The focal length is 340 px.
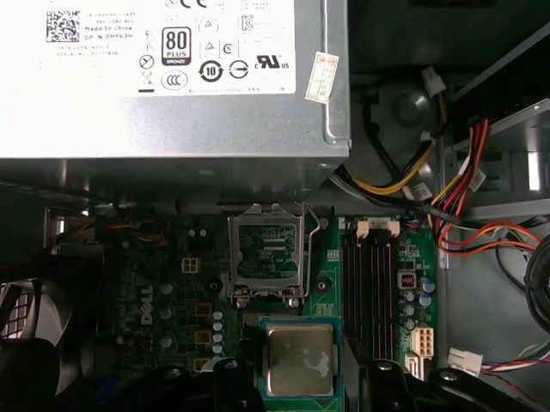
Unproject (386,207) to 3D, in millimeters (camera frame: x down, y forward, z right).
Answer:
(-2, 233, 76)

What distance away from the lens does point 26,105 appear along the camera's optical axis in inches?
3.89

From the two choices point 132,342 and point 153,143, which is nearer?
point 153,143

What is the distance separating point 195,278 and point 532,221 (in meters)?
0.224

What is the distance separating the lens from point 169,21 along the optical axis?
0.101m

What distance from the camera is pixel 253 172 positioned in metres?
0.124

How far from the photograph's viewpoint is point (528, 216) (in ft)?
0.717

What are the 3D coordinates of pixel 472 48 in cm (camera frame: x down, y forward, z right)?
(-10.0, 20.8, 12.2)

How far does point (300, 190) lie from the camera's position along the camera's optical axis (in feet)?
0.574

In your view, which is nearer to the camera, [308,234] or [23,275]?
[23,275]

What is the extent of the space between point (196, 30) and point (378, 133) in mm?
184

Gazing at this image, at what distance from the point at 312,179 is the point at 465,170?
116 mm

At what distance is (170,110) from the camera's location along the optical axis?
0.326 feet

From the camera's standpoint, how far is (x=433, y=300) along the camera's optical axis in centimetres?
23.3

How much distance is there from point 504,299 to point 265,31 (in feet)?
0.843

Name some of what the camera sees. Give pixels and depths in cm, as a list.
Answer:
- power supply (173, 120): 9.9 cm
- white printed label (173, 44): 10.1 cm
- motherboard (173, 284): 23.4 cm
- small sticker (322, 77): 10.0 cm

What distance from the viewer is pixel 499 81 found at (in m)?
0.196

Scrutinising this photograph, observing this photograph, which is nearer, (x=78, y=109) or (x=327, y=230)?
(x=78, y=109)
